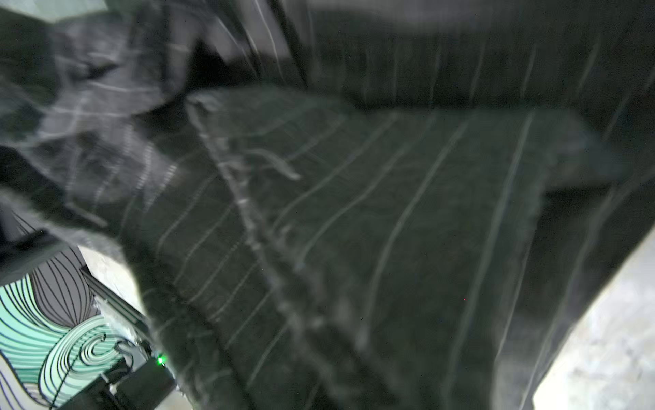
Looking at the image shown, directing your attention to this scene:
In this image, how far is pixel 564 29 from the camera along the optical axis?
6.3 centimetres

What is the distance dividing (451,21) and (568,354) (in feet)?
0.45

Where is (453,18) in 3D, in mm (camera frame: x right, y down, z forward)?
(36, -53, 71)

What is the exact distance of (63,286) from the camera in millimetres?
483

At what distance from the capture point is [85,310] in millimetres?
525

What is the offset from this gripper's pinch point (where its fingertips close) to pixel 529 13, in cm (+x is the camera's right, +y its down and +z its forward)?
(5.6, -10.0, -3.0)

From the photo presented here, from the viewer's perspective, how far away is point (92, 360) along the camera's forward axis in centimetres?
56.2

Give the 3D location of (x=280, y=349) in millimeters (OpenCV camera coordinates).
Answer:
(-18, 45, 75)

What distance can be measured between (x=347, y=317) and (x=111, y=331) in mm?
761

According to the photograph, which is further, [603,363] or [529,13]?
[603,363]

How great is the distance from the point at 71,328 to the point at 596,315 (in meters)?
0.84

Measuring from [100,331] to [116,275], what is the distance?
324mm

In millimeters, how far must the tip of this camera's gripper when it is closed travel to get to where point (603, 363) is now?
114

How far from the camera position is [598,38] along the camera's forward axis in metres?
0.06

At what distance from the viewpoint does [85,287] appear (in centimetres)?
51.1

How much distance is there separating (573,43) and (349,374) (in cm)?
10.6

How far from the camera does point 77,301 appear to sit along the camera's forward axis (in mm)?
509

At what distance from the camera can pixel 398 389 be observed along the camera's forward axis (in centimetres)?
5.9

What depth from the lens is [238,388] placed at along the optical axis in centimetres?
7.7

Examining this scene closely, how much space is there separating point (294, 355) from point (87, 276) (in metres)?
0.67

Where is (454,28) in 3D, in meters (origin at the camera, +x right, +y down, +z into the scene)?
(0.037, -0.050, 0.071)
